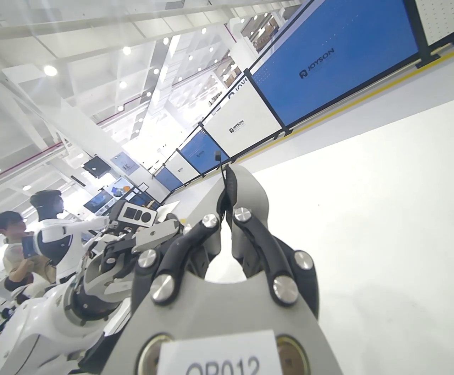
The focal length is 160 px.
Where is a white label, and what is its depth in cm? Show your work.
Position in the image: (251, 353)
Edge pixels: (160, 352), (277, 352)
Size in pixels = 277 - 160 = 117 px
Physical size: about 3.3 cm
Depth = focal length * physical size / size in pixels = 160 * 3.3 / 117 = 4.5 cm
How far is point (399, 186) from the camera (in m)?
0.252
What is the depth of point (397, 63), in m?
1.374
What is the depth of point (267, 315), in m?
0.052
